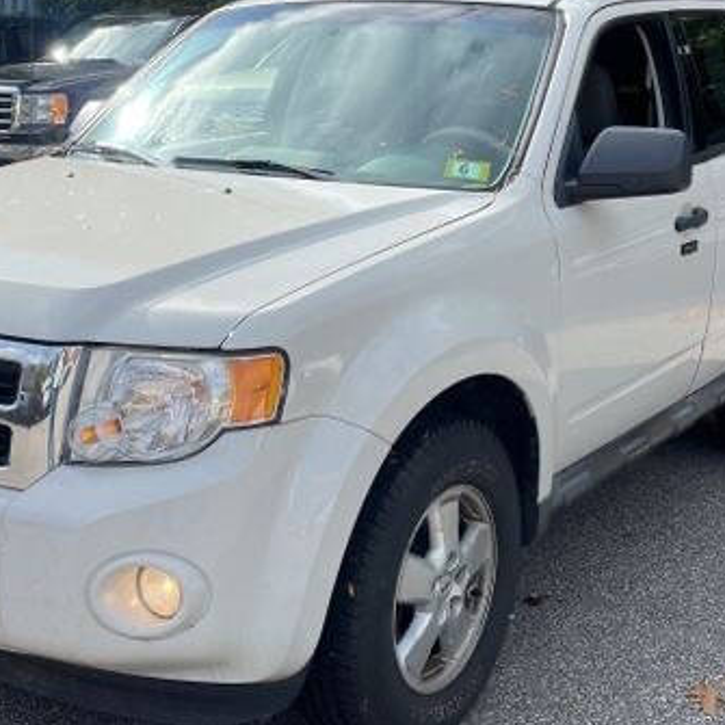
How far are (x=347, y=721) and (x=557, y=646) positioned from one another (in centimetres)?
102

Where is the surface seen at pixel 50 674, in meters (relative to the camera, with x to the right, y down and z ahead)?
(-0.64, 0.64, 2.73)

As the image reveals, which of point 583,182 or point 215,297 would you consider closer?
point 215,297

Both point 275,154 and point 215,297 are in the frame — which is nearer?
point 215,297

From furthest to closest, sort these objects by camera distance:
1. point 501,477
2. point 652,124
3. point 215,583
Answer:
point 652,124 > point 501,477 > point 215,583

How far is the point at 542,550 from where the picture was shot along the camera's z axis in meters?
4.60

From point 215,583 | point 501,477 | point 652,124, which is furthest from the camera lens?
point 652,124

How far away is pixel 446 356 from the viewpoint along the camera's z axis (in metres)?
3.06

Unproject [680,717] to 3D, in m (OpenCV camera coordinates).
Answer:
(0.82, 0.91, 3.51)

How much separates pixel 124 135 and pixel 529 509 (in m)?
1.77

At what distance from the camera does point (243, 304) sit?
2.73m

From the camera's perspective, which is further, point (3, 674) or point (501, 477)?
point (501, 477)

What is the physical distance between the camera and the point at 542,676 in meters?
3.71

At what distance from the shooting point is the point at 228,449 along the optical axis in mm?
2636

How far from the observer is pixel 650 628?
402 centimetres

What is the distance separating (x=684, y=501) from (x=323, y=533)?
2.69 meters

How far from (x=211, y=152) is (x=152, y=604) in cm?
171

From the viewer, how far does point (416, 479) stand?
3012mm

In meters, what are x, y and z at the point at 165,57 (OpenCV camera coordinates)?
(-0.68, -1.05, 4.53)

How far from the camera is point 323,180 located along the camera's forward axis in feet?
12.0

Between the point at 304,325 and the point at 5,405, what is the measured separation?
2.06 feet

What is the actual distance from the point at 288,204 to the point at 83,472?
1.04 metres

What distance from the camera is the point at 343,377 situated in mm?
2804
